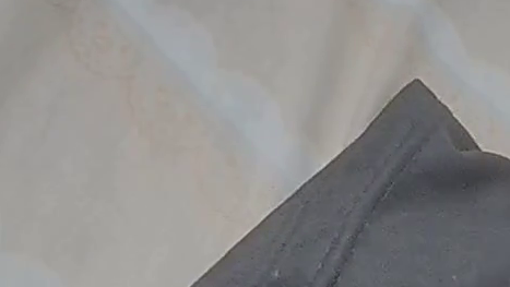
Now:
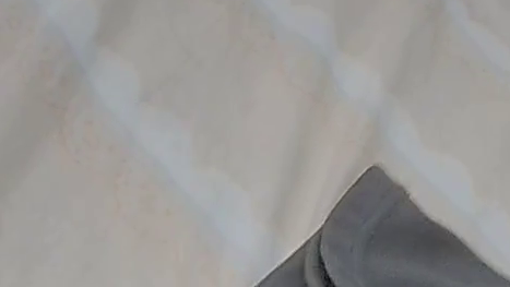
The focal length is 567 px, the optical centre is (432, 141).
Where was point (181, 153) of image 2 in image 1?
[203, 55]
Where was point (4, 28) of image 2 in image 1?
out of view
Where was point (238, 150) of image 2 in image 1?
[266, 53]
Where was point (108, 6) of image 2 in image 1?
out of view
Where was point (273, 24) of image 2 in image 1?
out of view
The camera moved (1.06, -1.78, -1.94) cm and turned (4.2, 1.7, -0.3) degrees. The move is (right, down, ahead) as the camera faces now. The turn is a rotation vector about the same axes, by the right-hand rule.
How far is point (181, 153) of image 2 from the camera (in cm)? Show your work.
Same point in image 1: (203, 55)
Lens distortion: too large to triangulate
Depth: about 17.8 cm
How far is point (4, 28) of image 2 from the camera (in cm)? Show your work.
Same point in image 1: out of view, so can't triangulate
Depth: about 16.5 cm
